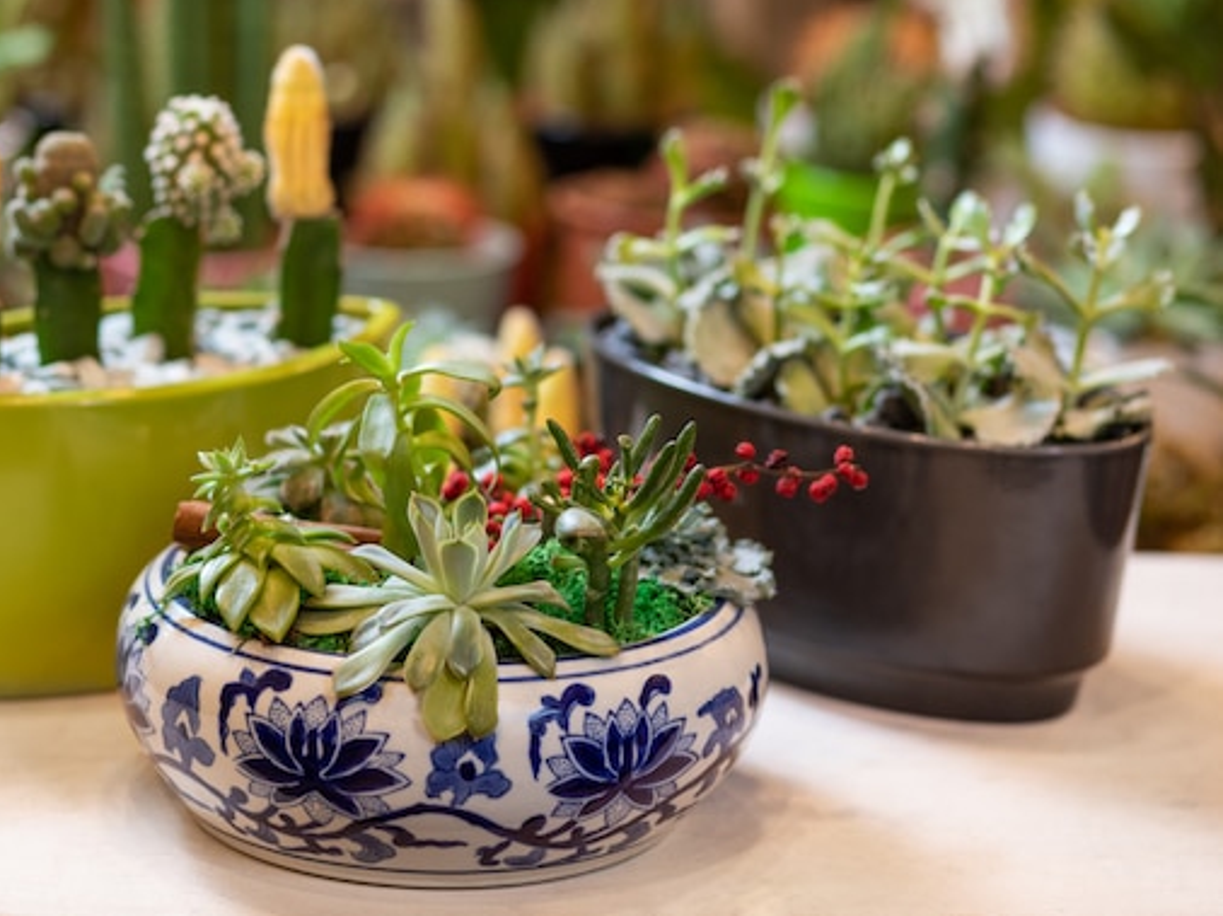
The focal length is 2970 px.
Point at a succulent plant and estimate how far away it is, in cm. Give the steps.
Position in the image: (893, 310)
Edges: (598, 271), (1158, 363)
Apparent span = √((1158 - 598)² + (363 - 271)²) = 568 px
Real span ≈ 20.5 cm
Depth = focal length · real span / apparent span = 2970 · 20.5 / 568 = 107.2 cm
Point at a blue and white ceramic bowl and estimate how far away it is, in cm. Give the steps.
Position in the image: (419, 789)
Edges: (138, 735), (733, 760)
Apparent span = √((733 - 138)² + (760 - 735)²) = 596 px
Real span ≈ 18.2 cm
Depth = focal length · real span / apparent span = 2970 · 18.2 / 596 = 90.7 cm
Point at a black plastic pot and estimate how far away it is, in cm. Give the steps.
Position in the image: (917, 552)
Edges: (598, 407), (1110, 634)
Apparent span = √((1110 - 598)² + (634 - 407)²) = 560 px
Real span ≈ 19.5 cm
Depth = focal length · real span / apparent span = 2970 · 19.5 / 560 = 103.4 cm
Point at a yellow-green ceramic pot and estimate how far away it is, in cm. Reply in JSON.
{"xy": [20, 513], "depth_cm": 102.6}
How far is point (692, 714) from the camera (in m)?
0.92
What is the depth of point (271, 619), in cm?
91.3
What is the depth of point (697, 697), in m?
0.92
